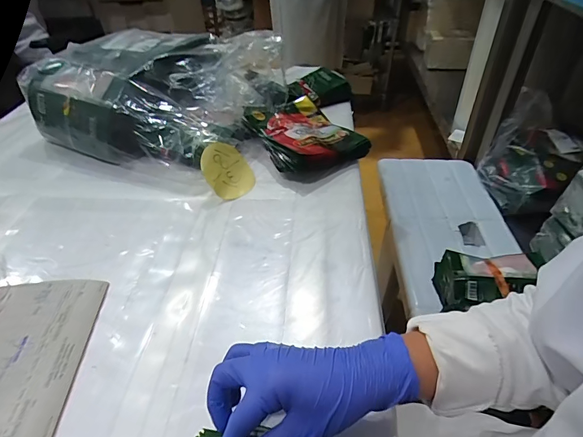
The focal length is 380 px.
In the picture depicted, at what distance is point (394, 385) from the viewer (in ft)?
0.927

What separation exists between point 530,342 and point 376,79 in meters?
2.527

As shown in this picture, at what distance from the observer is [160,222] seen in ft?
1.840

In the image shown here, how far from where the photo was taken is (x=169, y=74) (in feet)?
2.198

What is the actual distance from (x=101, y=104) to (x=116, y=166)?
4.15 inches

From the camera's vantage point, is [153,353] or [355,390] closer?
[355,390]

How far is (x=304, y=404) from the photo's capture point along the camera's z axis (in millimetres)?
270

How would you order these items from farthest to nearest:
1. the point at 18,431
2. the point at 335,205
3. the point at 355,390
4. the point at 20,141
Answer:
the point at 20,141 > the point at 335,205 > the point at 18,431 > the point at 355,390

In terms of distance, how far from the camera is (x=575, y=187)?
27.92 inches

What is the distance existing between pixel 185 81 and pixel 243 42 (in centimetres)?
19.2

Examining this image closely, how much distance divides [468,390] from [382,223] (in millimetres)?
1353

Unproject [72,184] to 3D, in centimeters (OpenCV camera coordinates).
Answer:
(-36.5, -5.6, 63.2)

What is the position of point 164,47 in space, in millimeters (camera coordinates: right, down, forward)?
(-243, -326, 726)

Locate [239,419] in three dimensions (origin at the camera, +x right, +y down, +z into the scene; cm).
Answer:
(-3.7, 14.5, 27.4)

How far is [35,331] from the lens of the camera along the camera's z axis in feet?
1.338

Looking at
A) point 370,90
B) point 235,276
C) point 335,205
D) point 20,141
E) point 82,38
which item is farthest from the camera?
point 370,90

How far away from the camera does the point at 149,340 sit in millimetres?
404

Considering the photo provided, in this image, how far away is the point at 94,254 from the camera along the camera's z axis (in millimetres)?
510

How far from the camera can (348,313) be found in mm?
419

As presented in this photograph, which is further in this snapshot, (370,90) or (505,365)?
(370,90)

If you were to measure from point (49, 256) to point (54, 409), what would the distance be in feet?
0.732

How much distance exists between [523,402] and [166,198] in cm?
52.4

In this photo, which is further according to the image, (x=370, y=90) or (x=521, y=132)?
(x=370, y=90)
